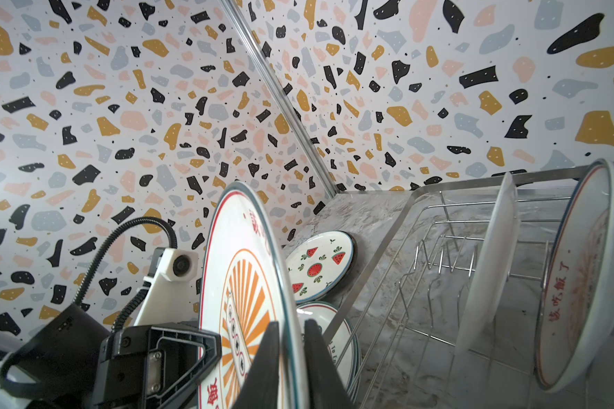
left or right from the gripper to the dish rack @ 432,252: right
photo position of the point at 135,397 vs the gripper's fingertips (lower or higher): lower
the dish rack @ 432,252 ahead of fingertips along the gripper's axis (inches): 10.6
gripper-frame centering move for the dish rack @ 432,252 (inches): 10.1 right, 7.1 down
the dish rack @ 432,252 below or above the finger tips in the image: above
